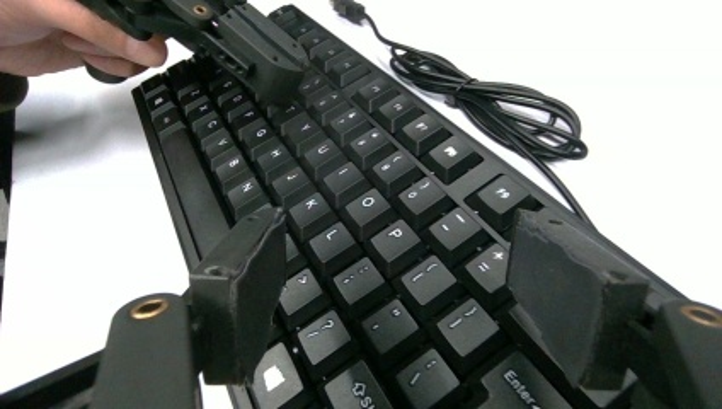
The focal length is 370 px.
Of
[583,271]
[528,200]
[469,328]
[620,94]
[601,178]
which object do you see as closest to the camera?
[583,271]

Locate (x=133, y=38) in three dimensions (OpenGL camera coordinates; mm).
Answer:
(-104, 76, -168)

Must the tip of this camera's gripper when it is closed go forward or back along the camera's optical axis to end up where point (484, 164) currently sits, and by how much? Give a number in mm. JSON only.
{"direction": "forward", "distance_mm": 34}

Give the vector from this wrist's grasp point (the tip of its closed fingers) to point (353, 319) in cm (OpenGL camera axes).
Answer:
(-1.1, -3.2, -1.1)

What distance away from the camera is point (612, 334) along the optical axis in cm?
6.1

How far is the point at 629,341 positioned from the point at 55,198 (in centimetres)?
27.8

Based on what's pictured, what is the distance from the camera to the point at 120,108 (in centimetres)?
26.5

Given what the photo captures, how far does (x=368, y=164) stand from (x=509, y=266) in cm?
8.5

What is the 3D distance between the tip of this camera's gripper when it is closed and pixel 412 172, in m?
0.044

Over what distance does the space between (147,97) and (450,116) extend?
18.8 cm

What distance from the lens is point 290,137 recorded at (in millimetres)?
178

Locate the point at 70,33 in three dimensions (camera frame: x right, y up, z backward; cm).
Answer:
(-15.1, 8.9, -19.1)

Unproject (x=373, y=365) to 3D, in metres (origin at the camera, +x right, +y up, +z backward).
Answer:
(0.004, -0.051, -0.117)

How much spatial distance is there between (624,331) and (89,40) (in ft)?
0.758

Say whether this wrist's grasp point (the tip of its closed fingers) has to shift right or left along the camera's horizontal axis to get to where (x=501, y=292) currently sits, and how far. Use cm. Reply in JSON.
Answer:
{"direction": "right", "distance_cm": 3.5}

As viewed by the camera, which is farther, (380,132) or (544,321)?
(380,132)

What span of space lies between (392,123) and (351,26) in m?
0.139

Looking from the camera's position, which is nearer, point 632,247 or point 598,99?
point 632,247

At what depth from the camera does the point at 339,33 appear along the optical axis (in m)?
0.268

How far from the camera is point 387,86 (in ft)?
0.600

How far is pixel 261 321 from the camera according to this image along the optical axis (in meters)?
0.073

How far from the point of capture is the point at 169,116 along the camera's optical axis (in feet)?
0.707

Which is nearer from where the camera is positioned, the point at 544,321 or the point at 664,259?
the point at 544,321

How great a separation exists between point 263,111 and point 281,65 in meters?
0.043

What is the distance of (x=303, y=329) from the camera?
121 mm

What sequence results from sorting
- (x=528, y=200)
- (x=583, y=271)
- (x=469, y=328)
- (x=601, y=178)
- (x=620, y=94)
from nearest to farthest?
(x=583, y=271), (x=469, y=328), (x=528, y=200), (x=601, y=178), (x=620, y=94)

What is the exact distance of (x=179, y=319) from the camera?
5.8 cm
